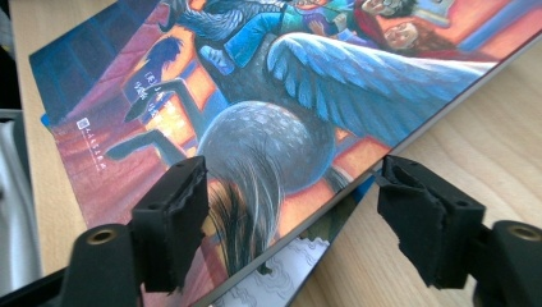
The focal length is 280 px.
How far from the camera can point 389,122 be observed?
11.5 centimetres

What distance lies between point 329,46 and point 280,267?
113mm

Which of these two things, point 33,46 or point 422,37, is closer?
point 422,37

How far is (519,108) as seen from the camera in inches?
6.07

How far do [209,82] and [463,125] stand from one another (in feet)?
0.47

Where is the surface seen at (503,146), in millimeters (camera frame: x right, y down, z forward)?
(125, -4, 147)

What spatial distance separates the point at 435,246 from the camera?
70mm

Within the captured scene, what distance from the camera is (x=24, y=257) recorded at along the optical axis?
0.657 feet

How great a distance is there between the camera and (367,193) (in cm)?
14.7

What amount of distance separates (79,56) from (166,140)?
0.330ft

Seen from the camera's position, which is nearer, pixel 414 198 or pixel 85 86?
pixel 414 198

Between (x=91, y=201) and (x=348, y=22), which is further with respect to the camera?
(x=348, y=22)

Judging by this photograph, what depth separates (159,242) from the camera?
6.6 cm

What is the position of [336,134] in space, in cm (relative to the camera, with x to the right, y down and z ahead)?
(3.0, -0.9, 12.6)

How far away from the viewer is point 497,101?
0.517ft

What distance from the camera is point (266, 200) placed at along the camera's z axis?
0.12 meters

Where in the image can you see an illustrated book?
(256,83)

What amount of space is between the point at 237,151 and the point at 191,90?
57 mm
